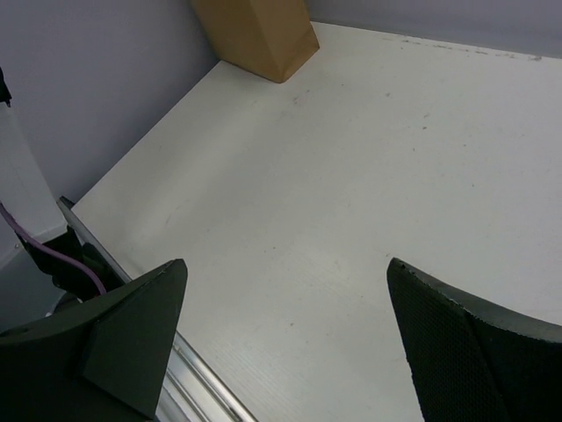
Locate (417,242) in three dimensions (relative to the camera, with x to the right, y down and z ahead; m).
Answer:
(0.175, 0.035, 0.465)

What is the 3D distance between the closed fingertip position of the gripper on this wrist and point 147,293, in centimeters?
6.0

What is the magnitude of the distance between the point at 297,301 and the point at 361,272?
0.317ft

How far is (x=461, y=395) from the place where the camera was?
0.281 feet

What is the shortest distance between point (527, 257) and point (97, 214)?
2.472 feet

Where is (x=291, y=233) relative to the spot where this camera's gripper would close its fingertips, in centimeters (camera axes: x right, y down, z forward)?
(0.6, 0.8, 38.8)

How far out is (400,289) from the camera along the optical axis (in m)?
0.131

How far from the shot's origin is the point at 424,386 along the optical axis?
0.357ft

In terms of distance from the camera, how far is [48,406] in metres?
0.067

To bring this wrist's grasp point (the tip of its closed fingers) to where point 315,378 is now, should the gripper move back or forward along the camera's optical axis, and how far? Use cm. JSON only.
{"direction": "forward", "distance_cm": 27.1}

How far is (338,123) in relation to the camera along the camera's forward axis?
24.48 inches

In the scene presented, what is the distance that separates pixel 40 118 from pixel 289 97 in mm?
510

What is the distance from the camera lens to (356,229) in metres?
0.504

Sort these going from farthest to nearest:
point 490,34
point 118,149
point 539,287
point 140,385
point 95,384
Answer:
point 118,149, point 490,34, point 539,287, point 140,385, point 95,384

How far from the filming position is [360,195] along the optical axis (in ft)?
1.742

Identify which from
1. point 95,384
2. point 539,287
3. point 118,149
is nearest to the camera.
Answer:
point 95,384

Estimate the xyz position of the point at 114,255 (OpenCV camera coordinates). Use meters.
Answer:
(-0.323, 0.072, 0.639)

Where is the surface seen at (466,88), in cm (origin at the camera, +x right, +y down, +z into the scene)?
(29.7, -21.3, 56.9)

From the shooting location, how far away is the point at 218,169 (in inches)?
26.20

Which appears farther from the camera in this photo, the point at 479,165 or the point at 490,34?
the point at 490,34

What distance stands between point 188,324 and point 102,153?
1.718ft

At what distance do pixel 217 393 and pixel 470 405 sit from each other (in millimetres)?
429

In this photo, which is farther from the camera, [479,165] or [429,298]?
[479,165]

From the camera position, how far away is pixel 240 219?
58.5cm

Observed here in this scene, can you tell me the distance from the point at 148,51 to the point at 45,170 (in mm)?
350

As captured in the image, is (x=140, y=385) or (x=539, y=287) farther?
(x=539, y=287)

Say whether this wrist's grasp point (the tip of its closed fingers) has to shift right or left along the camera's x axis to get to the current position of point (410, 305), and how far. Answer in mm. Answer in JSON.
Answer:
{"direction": "right", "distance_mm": 44}
